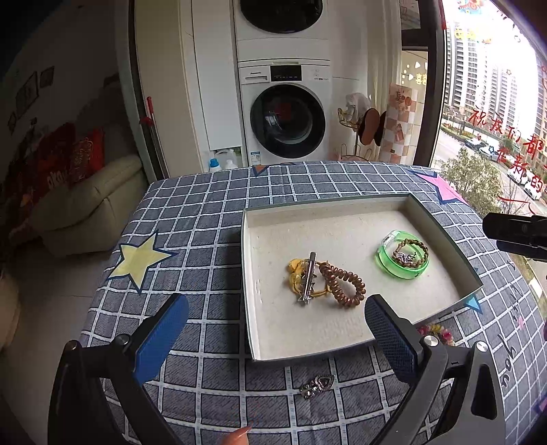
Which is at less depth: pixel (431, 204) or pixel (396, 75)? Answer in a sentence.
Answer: That's pixel (431, 204).
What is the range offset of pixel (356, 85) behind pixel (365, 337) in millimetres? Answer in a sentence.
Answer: I'd say 939 millimeters.
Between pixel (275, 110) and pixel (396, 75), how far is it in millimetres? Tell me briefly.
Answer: Estimated: 827 millimeters.
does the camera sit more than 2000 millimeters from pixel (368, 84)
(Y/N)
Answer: N
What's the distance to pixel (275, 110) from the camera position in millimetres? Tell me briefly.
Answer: 1154 millimeters or so.
